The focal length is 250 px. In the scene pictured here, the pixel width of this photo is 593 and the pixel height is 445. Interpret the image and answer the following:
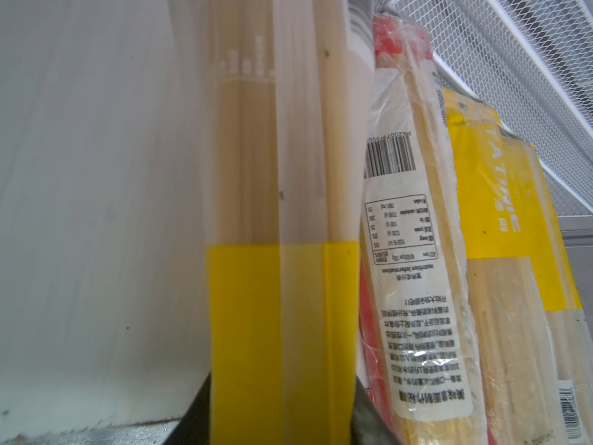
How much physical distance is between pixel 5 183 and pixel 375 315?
15.3 centimetres

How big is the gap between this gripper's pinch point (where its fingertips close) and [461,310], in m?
0.084

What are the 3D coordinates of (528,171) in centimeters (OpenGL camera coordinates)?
(20.2, 4.2, -22.7)

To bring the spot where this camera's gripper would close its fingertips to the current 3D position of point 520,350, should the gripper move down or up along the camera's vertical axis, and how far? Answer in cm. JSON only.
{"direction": "down", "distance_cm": 2.7}

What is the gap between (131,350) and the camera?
3.56 inches

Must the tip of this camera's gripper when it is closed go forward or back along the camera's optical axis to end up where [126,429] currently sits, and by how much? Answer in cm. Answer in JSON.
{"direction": "back", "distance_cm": 2.7}

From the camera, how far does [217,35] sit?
0.175ft

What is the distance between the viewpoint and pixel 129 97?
97 mm

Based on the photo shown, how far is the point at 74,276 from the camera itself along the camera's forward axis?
0.083 metres

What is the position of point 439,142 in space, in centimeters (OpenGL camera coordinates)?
(7.5, 4.0, -13.4)

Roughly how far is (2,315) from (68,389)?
0.030 metres

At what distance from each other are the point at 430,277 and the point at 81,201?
5.78 inches

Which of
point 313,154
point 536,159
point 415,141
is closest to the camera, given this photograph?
point 313,154

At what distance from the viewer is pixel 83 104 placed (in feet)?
0.292

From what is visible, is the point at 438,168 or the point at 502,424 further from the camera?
the point at 502,424

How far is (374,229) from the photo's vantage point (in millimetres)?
126

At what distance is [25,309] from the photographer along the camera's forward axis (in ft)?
0.252

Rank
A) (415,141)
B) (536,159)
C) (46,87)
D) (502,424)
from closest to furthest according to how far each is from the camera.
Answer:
(46,87) → (415,141) → (502,424) → (536,159)

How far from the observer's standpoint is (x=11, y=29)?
8.0 cm

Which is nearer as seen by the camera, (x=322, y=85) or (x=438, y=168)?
(x=322, y=85)

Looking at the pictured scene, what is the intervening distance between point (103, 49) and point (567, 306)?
0.341 m

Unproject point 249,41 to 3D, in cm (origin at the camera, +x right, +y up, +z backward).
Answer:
(-1.1, 3.9, -5.6)

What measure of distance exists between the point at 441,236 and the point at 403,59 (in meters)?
0.095

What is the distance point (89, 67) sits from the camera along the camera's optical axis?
91mm

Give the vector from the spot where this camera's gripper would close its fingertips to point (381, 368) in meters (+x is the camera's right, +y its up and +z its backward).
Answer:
(0.046, -0.018, -0.028)

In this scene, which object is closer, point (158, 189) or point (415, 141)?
point (158, 189)
